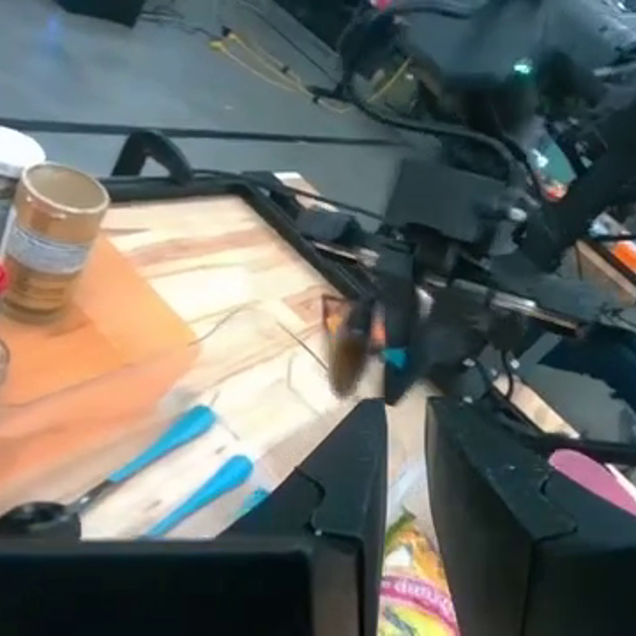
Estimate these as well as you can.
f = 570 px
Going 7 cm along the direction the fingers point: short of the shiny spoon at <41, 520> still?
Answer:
yes
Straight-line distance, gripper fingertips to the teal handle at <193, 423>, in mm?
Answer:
387 mm
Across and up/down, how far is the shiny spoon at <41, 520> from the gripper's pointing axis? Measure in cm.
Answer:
left: 19.3 cm / down: 16.1 cm
